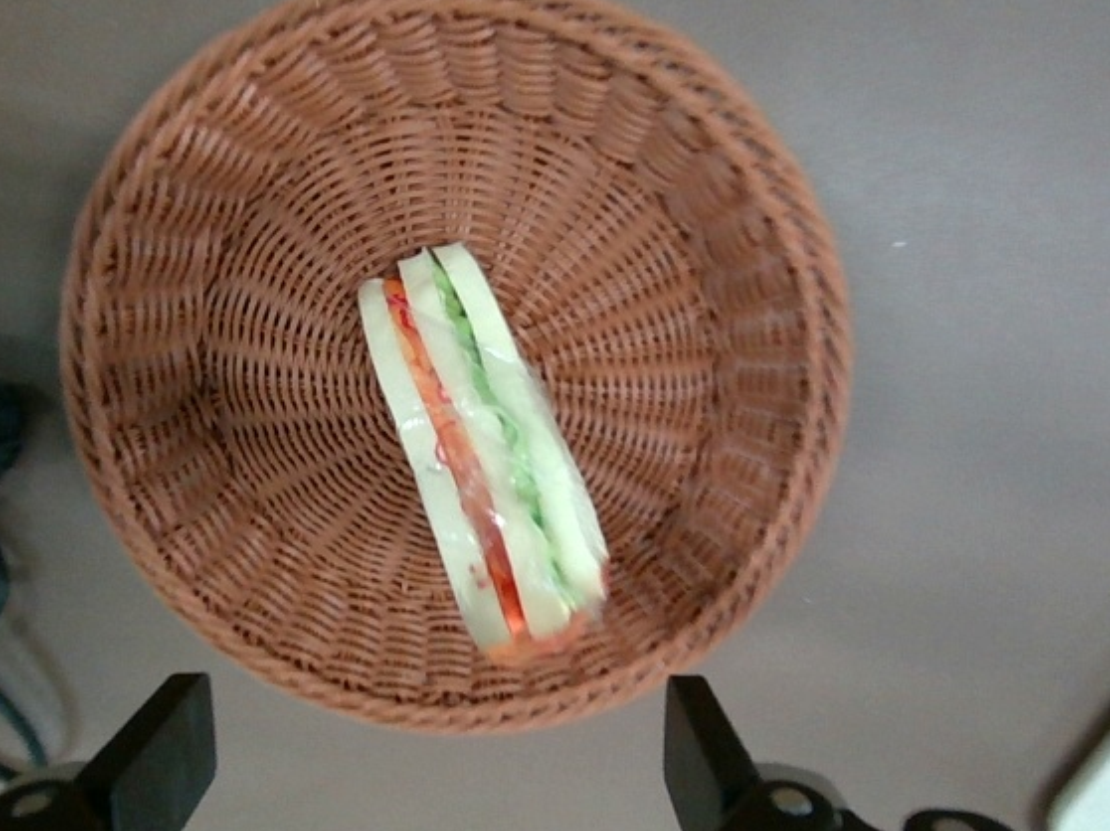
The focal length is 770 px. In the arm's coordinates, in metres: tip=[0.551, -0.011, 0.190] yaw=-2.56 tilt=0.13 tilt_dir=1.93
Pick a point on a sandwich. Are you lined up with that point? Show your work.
Sandwich: pixel (482, 450)
Going straight down, the gripper lands at: (471, 516)
Offset right in the picture ~ 0.003 m
Offset up in the picture ~ 0.018 m
Picture right, in the arm's axes = (cos(yaw), sin(yaw)) = (cos(-2.56), sin(-2.56)) = (-0.836, -0.549)
Picture up, in the arm's axes = (-sin(yaw), cos(yaw)) = (0.549, -0.836)
Move = offset right * picture right + offset up * picture up = 0.003 * (-0.836, -0.549) + 0.018 * (0.549, -0.836) = (0.007, -0.017) m
Goal = tip + move = (0.551, -0.011) + (0.007, -0.017) = (0.558, -0.028) m
Length of the move = sqrt(0.007**2 + (-0.017)**2) = 0.018 m
Lined up (within 0.02 m)? 0.018 < 0.02, so yes
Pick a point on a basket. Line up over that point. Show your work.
Basket: pixel (219, 211)
Going straight down, the gripper lands at: (471, 516)
Offset right in the picture ~ -0.102 m
Offset up in the picture ~ 0.097 m
Picture right, in the arm's axes = (cos(yaw), sin(yaw)) = (cos(-2.56), sin(-2.56)) = (-0.836, -0.549)
Picture up, in the arm's axes = (-sin(yaw), cos(yaw)) = (0.549, -0.836)
Move = offset right * picture right + offset up * picture up = -0.102 * (-0.836, -0.549) + 0.097 * (0.549, -0.836) = (0.139, -0.025) m
Goal = tip + move = (0.551, -0.011) + (0.139, -0.025) = (0.690, -0.036) m
Length of the move = sqrt(0.139**2 + (-0.025)**2) = 0.141 m
Already lined up (within 0.02 m)? 0.141 >= 0.02, so no
